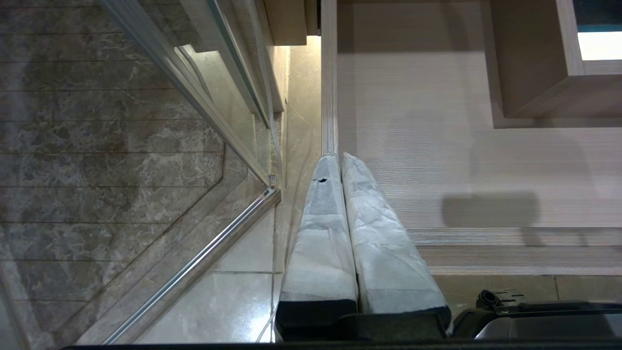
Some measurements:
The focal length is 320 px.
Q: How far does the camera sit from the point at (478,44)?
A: 47.6 centimeters.
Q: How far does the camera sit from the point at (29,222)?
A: 67.0 centimeters.
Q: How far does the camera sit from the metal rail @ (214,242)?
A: 63.8 centimeters.
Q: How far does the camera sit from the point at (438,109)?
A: 45.9 centimeters.
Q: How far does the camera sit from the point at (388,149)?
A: 44.9 centimeters.
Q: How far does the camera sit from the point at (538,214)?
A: 42.5 centimeters.
